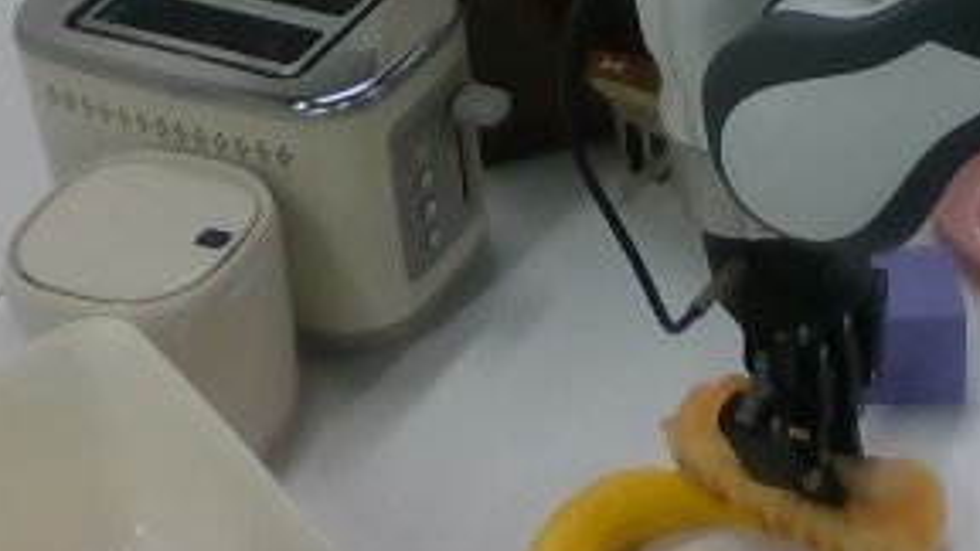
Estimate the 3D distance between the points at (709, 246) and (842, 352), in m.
0.098
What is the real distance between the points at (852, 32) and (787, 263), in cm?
20.7
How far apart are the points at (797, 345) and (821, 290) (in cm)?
4.0
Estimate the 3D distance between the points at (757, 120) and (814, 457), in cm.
28.3
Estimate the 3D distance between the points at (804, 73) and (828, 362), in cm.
25.8
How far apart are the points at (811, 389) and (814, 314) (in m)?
0.052
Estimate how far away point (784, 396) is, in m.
0.967
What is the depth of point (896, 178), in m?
0.754
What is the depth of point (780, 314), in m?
0.940
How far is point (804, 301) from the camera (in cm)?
93.6
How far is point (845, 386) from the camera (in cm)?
100.7
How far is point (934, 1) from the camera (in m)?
0.725
